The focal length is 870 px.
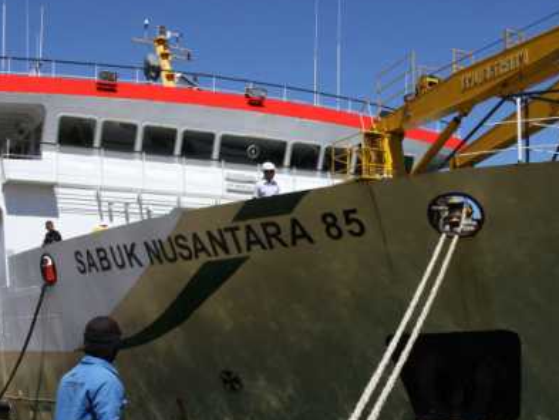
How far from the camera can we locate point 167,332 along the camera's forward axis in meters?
10.1

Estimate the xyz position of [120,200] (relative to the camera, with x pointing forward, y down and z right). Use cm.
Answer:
(1395, -15, -249)

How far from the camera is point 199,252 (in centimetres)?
949

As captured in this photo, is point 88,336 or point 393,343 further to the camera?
point 393,343

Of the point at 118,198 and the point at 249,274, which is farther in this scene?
the point at 118,198

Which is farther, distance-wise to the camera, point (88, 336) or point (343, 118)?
point (343, 118)

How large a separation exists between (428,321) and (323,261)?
1.16 m

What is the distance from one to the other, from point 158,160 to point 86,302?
3219 millimetres

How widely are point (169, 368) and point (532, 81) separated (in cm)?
569

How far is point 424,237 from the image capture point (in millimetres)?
7904

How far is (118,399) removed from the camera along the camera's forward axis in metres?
4.35

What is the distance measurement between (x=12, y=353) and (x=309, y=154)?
19.5 ft

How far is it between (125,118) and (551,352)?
27.0ft

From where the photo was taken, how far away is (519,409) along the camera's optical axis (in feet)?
26.4

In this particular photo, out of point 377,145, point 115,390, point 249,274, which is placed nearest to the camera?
point 115,390

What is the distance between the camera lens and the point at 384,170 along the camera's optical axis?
500 inches

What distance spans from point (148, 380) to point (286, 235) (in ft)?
10.3

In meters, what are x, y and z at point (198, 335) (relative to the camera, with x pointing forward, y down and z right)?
(9.70, 1.39, -0.90)

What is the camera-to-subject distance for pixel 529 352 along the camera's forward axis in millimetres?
7810

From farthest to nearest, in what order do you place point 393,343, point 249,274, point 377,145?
point 377,145 > point 249,274 > point 393,343

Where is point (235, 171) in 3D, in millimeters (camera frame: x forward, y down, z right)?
(14228, -612, -701)

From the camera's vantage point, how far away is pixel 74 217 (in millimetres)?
13815

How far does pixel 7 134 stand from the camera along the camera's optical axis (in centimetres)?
1629
